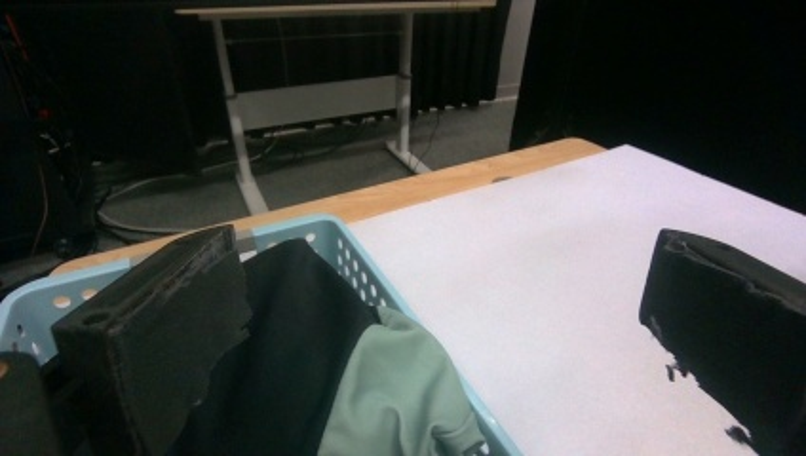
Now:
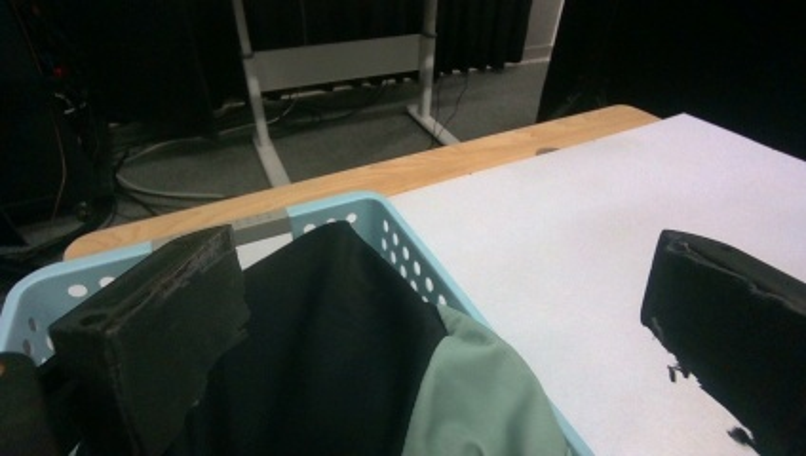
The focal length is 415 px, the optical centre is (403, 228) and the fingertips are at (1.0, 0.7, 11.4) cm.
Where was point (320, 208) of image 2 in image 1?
[281, 228]
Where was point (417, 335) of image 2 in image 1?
[351, 324]
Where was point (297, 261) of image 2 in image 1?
[257, 273]
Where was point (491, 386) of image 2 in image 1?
[410, 363]
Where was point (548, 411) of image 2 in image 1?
[456, 382]
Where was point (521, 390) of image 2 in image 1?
[435, 366]
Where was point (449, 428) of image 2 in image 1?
[371, 395]
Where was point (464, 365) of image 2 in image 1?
[387, 346]
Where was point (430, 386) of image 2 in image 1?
[356, 362]
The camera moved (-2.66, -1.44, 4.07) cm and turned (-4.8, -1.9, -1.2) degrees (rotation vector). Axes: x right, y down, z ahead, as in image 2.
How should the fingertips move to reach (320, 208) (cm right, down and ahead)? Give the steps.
In image 1: (281, 228)
Lens distortion: small
With the camera's turn undone = (281, 228) rotated by (4.8, 1.9, 1.2) degrees = (296, 191)
Disparity in x = 296 - 320 = -24 px
Pixels from centre = 296 - 403 = -107 px
Depth = (focal length * move right - pixels from centre * move ahead) / disparity = (415 * (-2.66) - (-107) * 4.07) / (-24) = (-1103.9 - (-435.49)) / (-24) = -668.41 / (-24) = 27.9 cm
Right of the camera = (x - centre x) * depth / focal length = (320 - 403) * 27.9 / 415 = -5.6 cm
Down from the camera = (y - centre y) * depth / focal length = (208 - 228) * 27.9 / 415 = -1.3 cm
Offset = (right, down, depth) - fingertips = (-5.6, -1.3, 27.9) - (1.0, 0.7, 11.4) = (-6.6, -2.0, 16.5) cm
Is that point where the fingertips would close? no
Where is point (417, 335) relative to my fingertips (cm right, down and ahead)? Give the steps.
In image 1: (351, 324)
Lens distortion: small
With the camera's turn undone = (351, 324) rotated by (4.8, 1.9, 1.2) degrees = (364, 287)
Disparity in x = 364 - 417 = -53 px
Pixels from centre = 364 - 403 = -39 px
Depth = (focal length * move right - pixels from centre * move ahead) / disparity = (415 * (-2.66) - (-39) * 4.07) / (-53) = (-1103.9 - (-158.73)) / (-53) = -945.17 / (-53) = 17.8 cm
Right of the camera = (x - centre x) * depth / focal length = (417 - 403) * 17.8 / 415 = 0.6 cm
Down from the camera = (y - centre y) * depth / focal length = (335 - 228) * 17.8 / 415 = 4.6 cm
Offset = (right, down, depth) - fingertips = (0.6, 4.6, 17.8) - (1.0, 0.7, 11.4) = (-0.4, 3.9, 6.4) cm
Is that point where the fingertips would close? no
